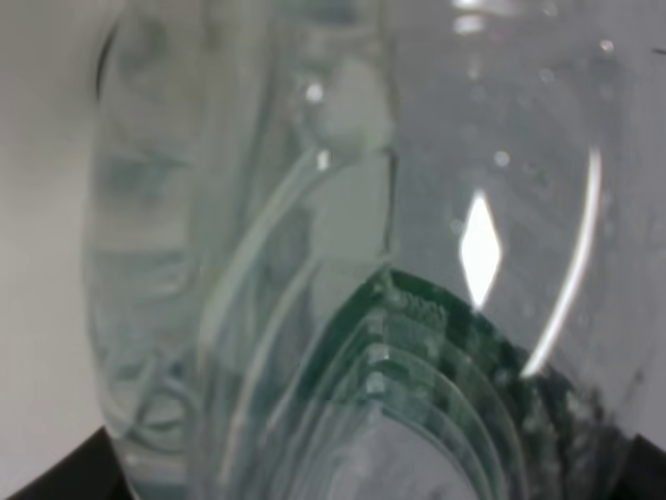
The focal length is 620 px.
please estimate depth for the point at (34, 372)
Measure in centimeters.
approx. 26.7 centimeters
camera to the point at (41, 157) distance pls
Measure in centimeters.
approx. 24.7 centimeters
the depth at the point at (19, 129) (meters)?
approx. 0.235 meters
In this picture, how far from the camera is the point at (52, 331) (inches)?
approx. 10.7 inches
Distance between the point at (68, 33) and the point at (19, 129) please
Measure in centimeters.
approx. 4.2 centimeters
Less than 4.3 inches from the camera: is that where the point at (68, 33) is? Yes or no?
no
